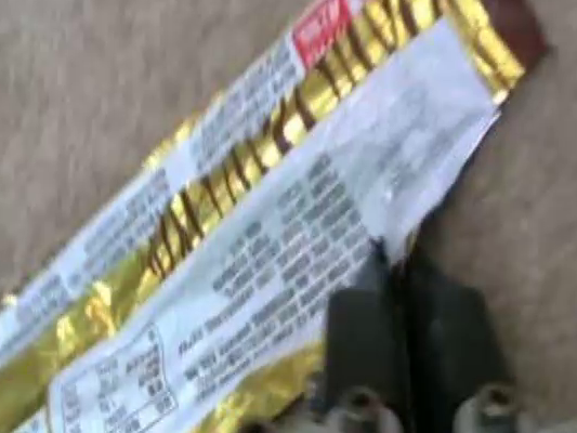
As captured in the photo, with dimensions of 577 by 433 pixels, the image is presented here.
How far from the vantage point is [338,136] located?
135 millimetres

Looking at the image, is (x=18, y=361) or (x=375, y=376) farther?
(x=18, y=361)

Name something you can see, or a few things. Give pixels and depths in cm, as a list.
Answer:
- long gold-brown snack wrapper (240, 248): 14.3 cm

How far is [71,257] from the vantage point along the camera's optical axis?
17.1 cm

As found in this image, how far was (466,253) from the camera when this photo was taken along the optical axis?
118mm

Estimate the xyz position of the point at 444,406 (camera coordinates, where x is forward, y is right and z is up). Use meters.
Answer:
(0.092, 0.029, -0.026)

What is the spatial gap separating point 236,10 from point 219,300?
6.1 centimetres

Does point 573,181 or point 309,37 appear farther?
point 309,37

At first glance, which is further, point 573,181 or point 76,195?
point 76,195

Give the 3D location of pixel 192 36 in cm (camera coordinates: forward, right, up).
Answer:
(16.1, -2.7, 3.9)

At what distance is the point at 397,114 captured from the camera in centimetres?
12.9

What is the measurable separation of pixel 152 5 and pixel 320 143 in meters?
0.07

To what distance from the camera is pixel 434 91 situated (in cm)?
12.6

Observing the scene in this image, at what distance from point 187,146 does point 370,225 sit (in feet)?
0.19

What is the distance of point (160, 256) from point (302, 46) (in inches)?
2.34

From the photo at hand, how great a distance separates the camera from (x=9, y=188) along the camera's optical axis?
19.1cm

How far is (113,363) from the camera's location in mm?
155

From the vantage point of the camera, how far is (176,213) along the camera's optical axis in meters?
0.15
